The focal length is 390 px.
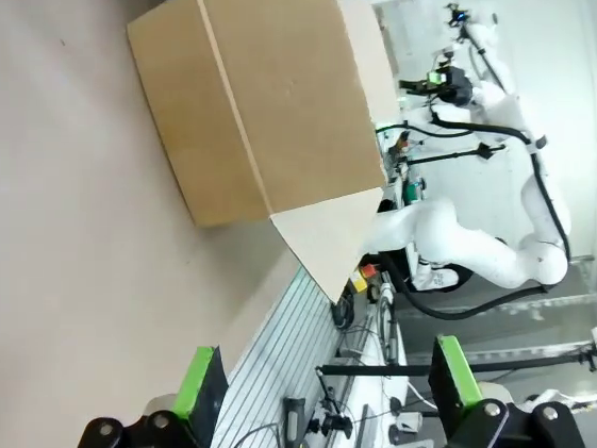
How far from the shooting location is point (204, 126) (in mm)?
383

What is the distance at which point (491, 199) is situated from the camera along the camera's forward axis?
310.4cm

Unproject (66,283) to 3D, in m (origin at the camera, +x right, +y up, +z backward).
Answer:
(-0.196, -0.049, -0.284)

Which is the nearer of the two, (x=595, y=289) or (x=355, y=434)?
(x=355, y=434)

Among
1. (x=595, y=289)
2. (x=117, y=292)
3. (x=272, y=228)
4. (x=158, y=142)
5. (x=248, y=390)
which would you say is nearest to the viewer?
(x=117, y=292)

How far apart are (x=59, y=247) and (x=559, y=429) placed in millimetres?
340

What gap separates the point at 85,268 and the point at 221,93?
8.28 inches

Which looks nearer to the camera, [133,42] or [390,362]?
[133,42]

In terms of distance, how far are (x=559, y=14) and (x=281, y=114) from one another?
3.065 m

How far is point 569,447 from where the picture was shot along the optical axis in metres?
0.063

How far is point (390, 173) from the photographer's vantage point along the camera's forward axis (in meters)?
2.133

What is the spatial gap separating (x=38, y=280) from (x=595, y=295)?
12.449 ft

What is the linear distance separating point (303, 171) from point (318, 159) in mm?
20

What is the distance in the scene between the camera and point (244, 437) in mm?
683

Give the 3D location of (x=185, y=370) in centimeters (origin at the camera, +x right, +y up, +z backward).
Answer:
(-12.6, -16.3, -39.7)

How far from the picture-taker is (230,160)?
15.40 inches

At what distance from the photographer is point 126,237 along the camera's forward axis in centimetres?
35.1

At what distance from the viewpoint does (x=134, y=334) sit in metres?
0.343

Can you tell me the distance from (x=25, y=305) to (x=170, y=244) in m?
0.182

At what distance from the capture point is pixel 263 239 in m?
0.583

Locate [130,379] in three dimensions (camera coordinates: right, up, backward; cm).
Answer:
(-16.2, -14.9, -32.7)

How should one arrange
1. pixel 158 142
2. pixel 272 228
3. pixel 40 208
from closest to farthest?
pixel 40 208 < pixel 158 142 < pixel 272 228

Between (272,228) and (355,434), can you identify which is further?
(355,434)
